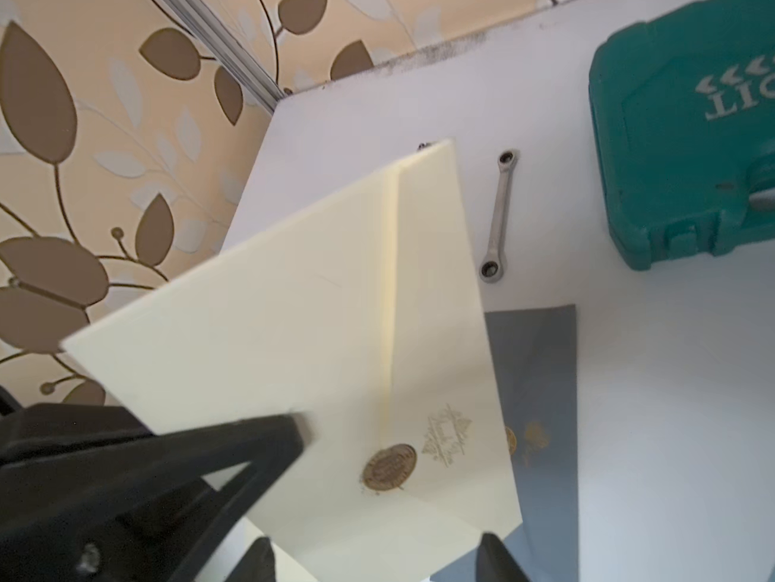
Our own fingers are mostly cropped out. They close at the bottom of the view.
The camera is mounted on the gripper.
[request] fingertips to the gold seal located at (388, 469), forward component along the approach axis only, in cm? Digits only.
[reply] 7.2
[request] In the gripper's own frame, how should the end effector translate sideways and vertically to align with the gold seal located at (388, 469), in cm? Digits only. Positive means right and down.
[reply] [0.7, 4.2]
